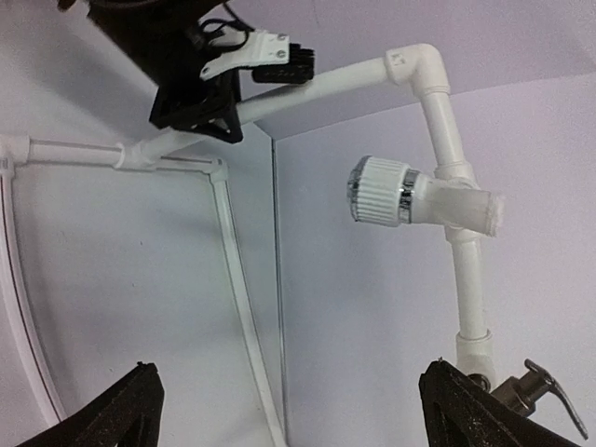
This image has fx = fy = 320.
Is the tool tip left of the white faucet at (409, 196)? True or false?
True

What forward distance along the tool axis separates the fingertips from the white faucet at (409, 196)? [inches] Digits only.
3.3

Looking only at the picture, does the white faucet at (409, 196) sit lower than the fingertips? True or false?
False

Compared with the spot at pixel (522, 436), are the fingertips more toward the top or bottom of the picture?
Top

